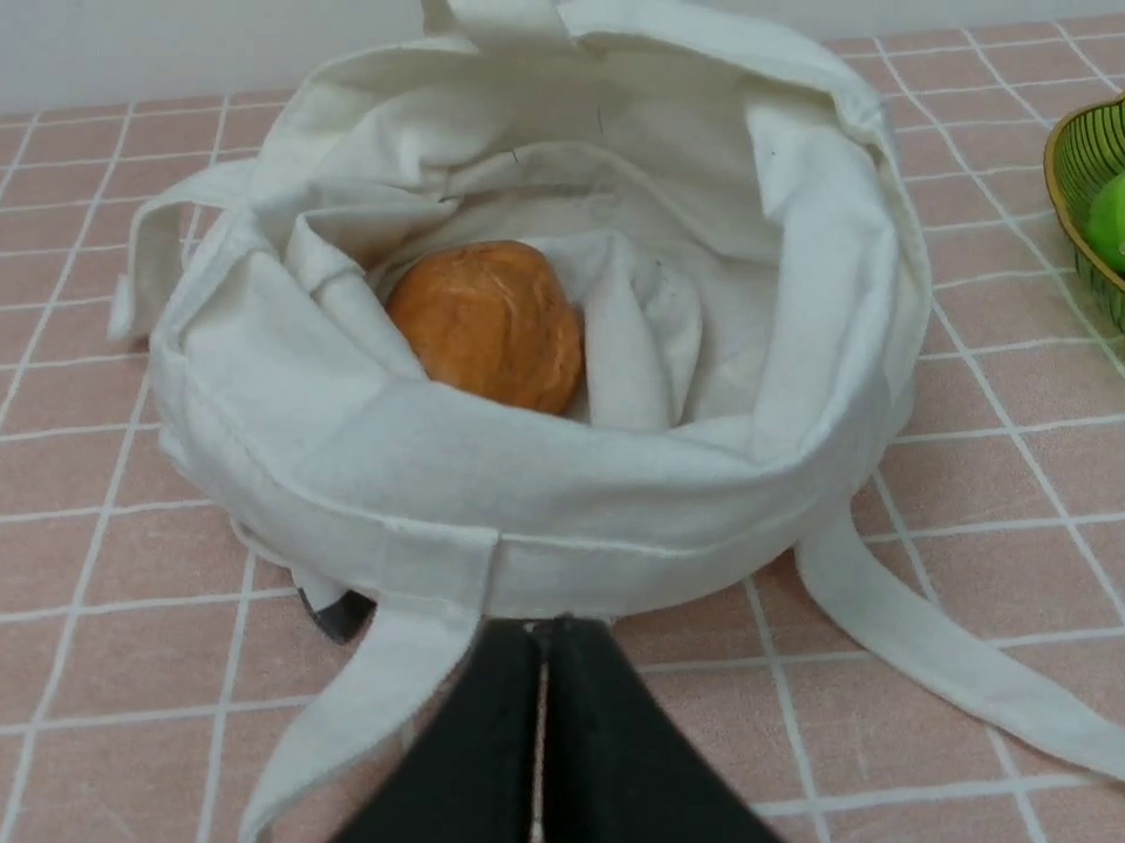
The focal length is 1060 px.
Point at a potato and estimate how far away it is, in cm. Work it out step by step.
Position in the image: (488, 322)
Edge pixels: (396, 287), (585, 346)
Size in the image = √((585 − 396)² + (346 − 287)²) = 198 px
Physical size ≈ 5.9 cm
Distance from the camera = focal length × physical size ÷ size in the image = 1060 × 5.9 ÷ 198 = 31.6 cm
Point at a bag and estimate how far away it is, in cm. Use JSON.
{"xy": [376, 468], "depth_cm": 21.7}
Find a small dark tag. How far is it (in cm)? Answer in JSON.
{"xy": [339, 611], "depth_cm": 28.5}
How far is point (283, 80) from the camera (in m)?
0.543
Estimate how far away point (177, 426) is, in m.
0.261
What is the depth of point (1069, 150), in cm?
40.1
